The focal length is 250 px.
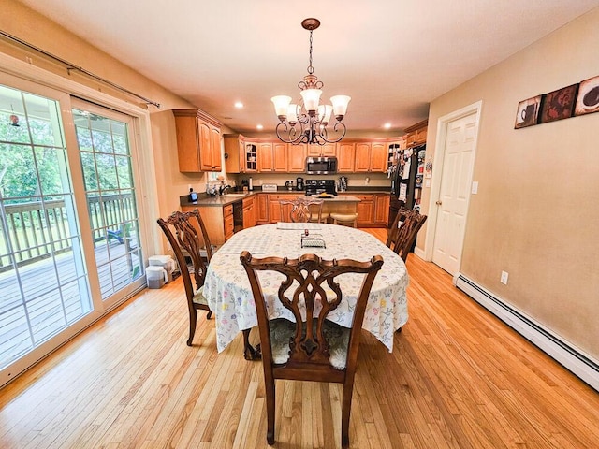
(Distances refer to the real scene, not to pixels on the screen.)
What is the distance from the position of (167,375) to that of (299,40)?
269cm

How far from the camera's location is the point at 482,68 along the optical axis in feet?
8.46

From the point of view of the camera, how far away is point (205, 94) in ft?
11.1

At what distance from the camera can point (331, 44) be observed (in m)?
2.13

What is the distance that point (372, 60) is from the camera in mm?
2406

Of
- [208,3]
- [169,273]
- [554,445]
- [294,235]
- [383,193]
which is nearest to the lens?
[554,445]

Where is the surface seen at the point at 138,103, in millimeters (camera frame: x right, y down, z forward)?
(-1742, -1315, 2727)

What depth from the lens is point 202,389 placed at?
1.55m

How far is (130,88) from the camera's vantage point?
2584mm

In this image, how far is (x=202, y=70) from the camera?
2.64 metres

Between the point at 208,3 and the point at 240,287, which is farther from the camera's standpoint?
the point at 208,3

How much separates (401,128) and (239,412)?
6329 mm

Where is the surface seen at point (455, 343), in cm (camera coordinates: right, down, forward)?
(123, 94, 198)

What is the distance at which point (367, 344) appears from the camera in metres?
1.98

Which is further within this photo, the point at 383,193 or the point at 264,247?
the point at 383,193

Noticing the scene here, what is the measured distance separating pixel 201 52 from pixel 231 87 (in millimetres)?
902

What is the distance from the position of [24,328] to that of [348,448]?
2228 mm

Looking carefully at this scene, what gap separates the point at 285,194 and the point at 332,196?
5.24 feet

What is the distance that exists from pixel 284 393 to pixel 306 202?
2034 mm

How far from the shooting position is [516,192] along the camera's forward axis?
2229mm

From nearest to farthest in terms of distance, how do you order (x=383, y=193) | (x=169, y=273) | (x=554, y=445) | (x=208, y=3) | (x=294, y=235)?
1. (x=554, y=445)
2. (x=208, y=3)
3. (x=294, y=235)
4. (x=169, y=273)
5. (x=383, y=193)

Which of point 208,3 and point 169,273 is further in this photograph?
point 169,273

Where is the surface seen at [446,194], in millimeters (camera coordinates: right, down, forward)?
(2018, -416, 3439)
